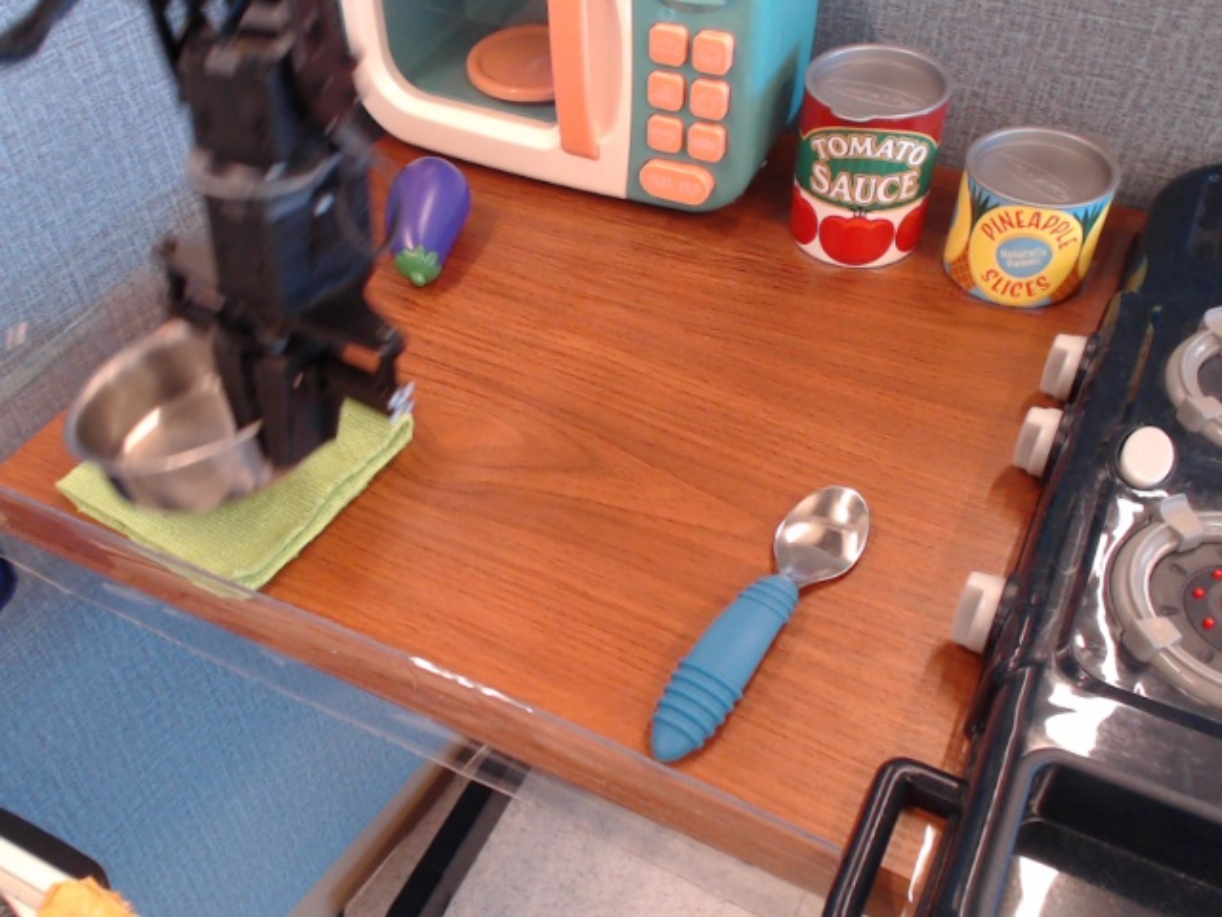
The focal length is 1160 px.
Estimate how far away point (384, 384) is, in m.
0.364
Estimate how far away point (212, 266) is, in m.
0.377
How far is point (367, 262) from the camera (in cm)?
38.6
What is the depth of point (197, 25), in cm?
33.3
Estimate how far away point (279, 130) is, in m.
0.326
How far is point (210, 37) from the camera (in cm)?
32.1
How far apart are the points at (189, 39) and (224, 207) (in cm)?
4.9
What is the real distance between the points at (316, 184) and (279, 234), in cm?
1.8
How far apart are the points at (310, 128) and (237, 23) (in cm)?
3.4
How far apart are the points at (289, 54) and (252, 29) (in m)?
0.018
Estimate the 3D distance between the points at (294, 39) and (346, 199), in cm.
5.4
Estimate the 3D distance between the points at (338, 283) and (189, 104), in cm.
6.9
